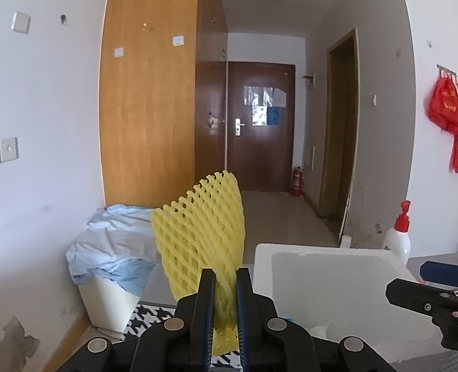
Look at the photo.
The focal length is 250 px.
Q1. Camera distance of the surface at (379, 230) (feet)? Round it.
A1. 5 feet

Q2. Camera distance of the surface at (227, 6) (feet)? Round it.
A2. 8 feet

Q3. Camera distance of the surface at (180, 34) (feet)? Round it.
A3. 4 feet

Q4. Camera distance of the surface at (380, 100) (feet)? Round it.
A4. 5 feet

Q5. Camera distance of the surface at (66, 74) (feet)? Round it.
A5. 3 feet

